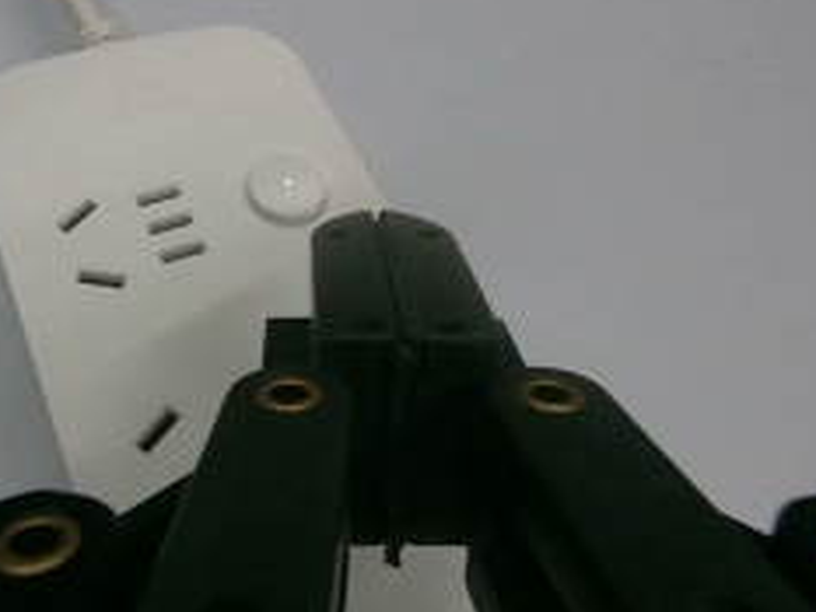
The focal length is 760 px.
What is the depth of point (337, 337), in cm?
8.1
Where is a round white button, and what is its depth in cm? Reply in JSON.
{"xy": [285, 187], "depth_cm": 13.7}
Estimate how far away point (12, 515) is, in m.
0.064
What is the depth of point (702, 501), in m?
0.062
